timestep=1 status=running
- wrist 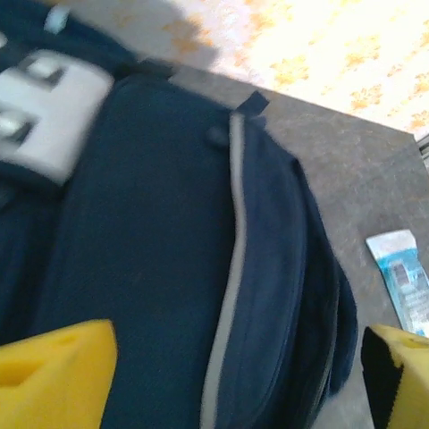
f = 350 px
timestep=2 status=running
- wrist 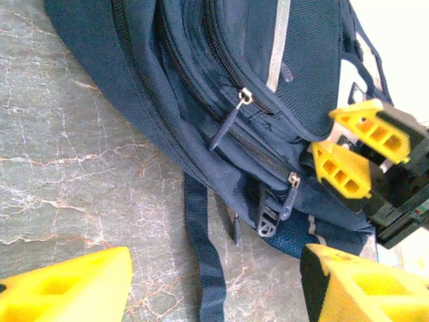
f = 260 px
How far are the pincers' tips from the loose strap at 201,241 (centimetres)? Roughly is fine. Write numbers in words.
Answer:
thirteen centimetres
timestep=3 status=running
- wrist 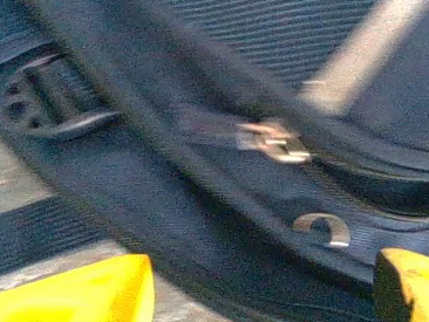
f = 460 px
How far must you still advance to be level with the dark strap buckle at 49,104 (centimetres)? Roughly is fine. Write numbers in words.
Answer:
eight centimetres
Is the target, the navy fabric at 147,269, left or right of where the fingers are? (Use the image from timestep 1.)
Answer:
left
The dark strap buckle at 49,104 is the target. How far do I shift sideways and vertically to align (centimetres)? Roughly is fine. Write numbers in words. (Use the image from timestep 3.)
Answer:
left by eight centimetres; up by zero centimetres
